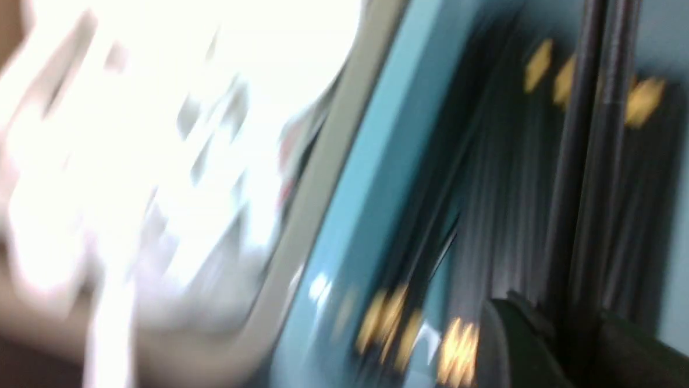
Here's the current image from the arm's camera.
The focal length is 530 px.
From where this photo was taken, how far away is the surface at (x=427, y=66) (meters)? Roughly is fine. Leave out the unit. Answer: 0.30
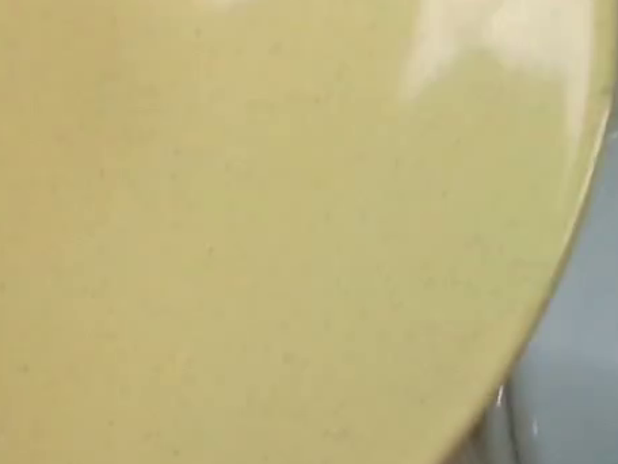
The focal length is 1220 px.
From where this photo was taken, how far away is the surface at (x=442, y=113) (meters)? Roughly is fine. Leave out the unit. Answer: 0.19
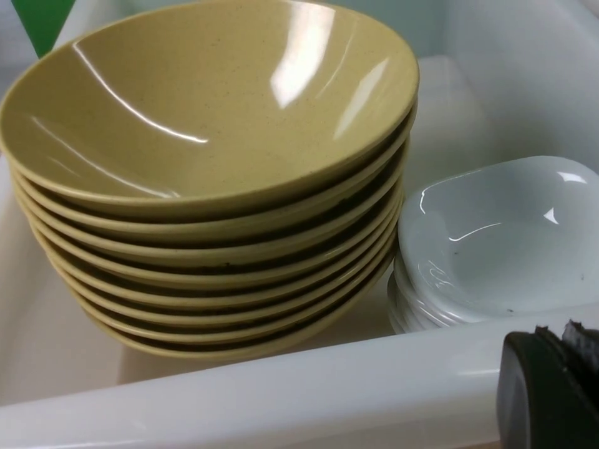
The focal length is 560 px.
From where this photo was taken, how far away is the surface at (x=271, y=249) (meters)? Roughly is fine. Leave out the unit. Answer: 0.25
